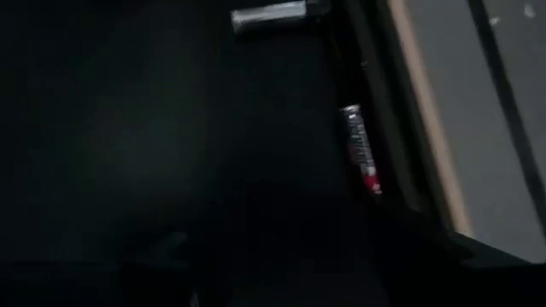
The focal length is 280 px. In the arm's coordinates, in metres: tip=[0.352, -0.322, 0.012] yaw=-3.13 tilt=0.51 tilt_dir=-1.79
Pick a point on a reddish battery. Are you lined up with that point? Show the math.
Reddish battery: pixel (361, 147)
Where the gripper would land: (295, 201)
Offset right in the picture ≈ 0.028 m
Offset up in the picture ≈ 0.024 m
Picture right, in the arm's axes = (cos(yaw), sin(yaw)) = (cos(-3.13), sin(-3.13)) = (-1.000, -0.012)
Picture up, in the arm's axes = (-sin(yaw), cos(yaw)) = (0.012, -1.000)
Move = offset right × picture right + offset up × picture up = 0.028 × (-1.000, -0.012) + 0.024 × (0.012, -1.000) = (-0.028, -0.024) m
New position = tip + move = (0.352, -0.322) + (-0.028, -0.024) = (0.324, -0.346) m
Length of the move = √((-0.028)² + (-0.024)²) = 0.037 m
Lined up (within 0.02 m)? 0.037 ≥ 0.02, so no
